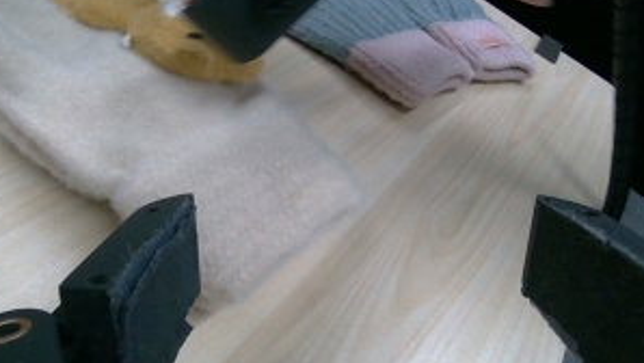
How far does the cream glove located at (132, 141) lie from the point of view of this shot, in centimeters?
15.6 cm

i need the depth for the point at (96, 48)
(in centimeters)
17.2 cm

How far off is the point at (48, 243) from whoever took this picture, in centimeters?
15.5 cm

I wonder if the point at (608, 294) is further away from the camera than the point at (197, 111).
No

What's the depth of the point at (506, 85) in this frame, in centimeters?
34.6 cm

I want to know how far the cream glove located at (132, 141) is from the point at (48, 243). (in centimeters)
4.4 cm

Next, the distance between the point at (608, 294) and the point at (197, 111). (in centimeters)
13.5 cm

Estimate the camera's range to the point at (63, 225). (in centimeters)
16.0 cm

